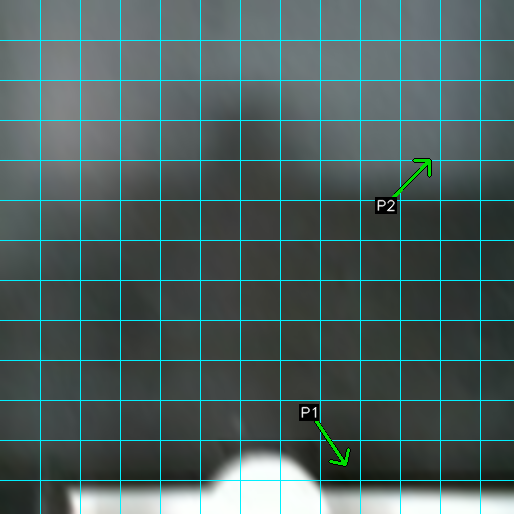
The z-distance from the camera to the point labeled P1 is 10.5 centimetres.
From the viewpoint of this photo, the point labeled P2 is 8.9 centimetres away.
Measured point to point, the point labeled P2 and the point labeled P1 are 3.3 centimetres apart.
